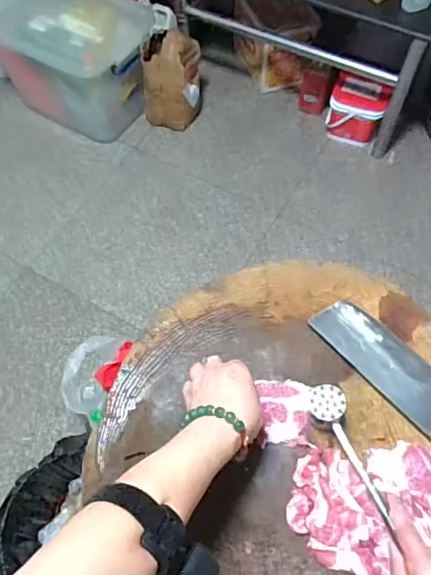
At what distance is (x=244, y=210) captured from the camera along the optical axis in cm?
167.1

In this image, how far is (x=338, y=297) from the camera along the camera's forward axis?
2.076 ft

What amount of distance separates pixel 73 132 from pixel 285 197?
788 mm

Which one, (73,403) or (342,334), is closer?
(342,334)

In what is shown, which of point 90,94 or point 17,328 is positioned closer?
point 17,328

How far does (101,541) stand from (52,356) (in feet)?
3.827

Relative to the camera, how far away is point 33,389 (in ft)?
4.476

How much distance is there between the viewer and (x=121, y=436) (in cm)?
55.3

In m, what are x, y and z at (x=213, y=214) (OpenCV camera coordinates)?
(-0.008, -0.239, 1.656)

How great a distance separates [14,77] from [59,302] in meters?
0.801

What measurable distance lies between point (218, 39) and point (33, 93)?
0.805 m

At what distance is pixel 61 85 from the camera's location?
1.691 metres

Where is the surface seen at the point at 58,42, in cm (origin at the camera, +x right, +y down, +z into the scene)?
(-49.0, -76.4, 160.3)

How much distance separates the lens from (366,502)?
19.42 inches

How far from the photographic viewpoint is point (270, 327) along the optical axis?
0.614m

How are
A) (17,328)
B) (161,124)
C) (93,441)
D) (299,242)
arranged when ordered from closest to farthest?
(93,441)
(17,328)
(299,242)
(161,124)

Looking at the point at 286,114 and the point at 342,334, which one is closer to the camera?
the point at 342,334

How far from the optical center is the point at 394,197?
1.747 meters

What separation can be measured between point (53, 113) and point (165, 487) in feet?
5.554

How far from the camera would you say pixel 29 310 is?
1.479 metres

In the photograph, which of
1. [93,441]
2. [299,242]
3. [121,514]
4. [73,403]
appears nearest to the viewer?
[121,514]

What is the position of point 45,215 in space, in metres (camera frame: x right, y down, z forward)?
(-0.554, -0.233, 1.635)

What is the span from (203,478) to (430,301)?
132.4 centimetres
